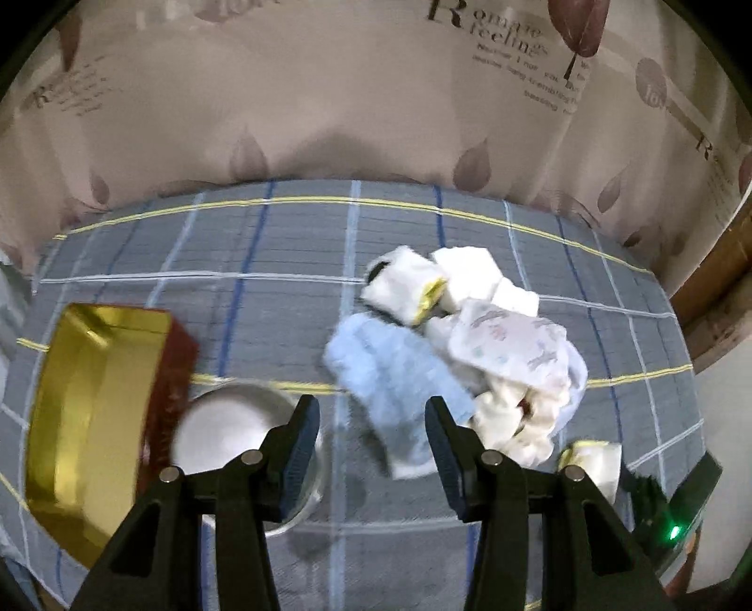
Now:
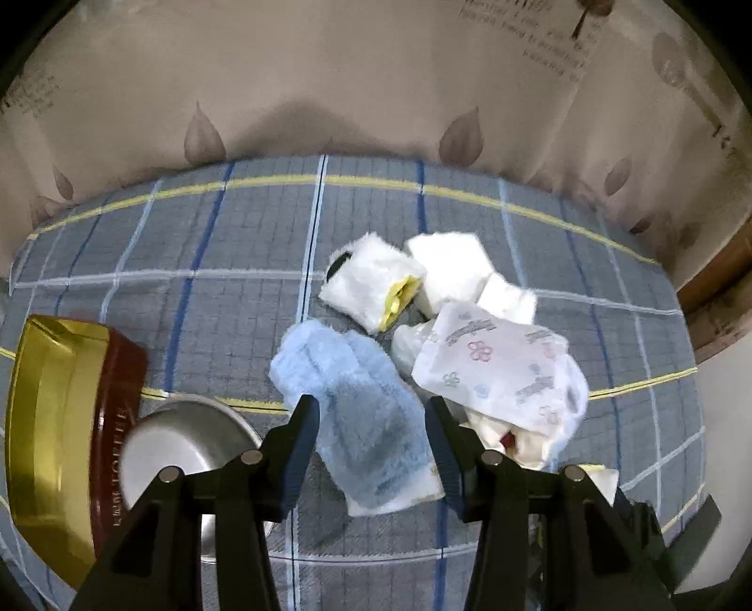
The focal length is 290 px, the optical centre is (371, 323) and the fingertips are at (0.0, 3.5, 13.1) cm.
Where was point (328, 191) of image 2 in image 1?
[362, 210]
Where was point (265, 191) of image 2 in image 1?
[306, 208]
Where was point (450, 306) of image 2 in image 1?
[472, 301]
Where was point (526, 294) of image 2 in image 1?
[531, 294]
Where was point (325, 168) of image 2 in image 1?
[358, 190]
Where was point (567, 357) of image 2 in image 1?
[567, 343]
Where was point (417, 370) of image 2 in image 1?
[451, 345]
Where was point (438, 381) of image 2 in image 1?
[468, 353]
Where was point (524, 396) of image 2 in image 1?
[535, 365]
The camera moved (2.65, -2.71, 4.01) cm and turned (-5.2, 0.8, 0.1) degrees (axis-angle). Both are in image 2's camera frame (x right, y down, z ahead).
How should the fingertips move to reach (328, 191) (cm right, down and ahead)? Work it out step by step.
Same point in image 1: (362, 210)
Lens distortion: too large to triangulate
Depth by eye ≈ 26.4 cm
Right of the camera ≈ -4.2 cm
Down from the camera ≈ -13.1 cm
From the fingertips = (right, down, depth) − fingertips = (-4.2, -13.1, 26.4) − (0.0, 3.5, 13.1) = (-4.2, -16.6, 13.3) cm
If I closed now, would that point be between the fingertips? no
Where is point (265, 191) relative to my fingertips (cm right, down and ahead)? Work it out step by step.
Same point in image 1: (306, 208)
Lens distortion: too large to triangulate
Depth by eye ≈ 25.8 cm
Right of the camera ≈ -10.8 cm
Down from the camera ≈ -13.4 cm
From the fingertips = (right, down, depth) − fingertips = (-10.8, -13.4, 25.8) − (0.0, 3.5, 13.1) = (-10.8, -16.9, 12.7) cm
If I closed now, would that point be between the fingertips? no
